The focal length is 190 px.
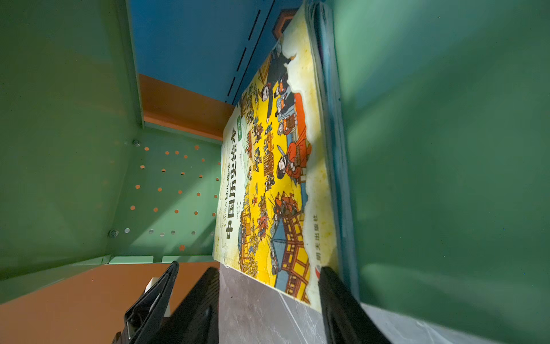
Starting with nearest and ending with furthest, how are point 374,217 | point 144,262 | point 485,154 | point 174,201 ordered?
point 485,154
point 374,217
point 144,262
point 174,201

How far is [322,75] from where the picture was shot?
12.2cm

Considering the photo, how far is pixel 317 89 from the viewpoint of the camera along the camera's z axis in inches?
4.65

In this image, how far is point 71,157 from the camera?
0.478 ft

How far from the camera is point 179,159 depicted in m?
0.338

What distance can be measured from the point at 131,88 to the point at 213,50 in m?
0.113

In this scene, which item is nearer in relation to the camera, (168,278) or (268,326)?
(168,278)

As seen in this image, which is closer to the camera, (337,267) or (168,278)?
(337,267)

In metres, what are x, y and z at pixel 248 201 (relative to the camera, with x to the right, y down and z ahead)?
(-0.021, 0.033, 0.196)

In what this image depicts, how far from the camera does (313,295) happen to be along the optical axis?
0.339ft

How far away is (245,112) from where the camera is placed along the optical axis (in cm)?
23.4

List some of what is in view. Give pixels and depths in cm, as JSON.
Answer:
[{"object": "teal book", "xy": [342, 178], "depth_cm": 10.4}, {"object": "yellow book", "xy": [276, 193], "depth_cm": 14.9}]

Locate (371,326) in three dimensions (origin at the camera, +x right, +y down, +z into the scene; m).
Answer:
(0.032, 0.046, 0.060)

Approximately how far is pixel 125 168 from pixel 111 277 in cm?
54.4

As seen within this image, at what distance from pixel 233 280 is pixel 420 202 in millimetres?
609

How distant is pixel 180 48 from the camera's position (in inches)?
9.99

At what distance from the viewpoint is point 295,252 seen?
121mm

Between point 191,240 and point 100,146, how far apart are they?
18.0 centimetres
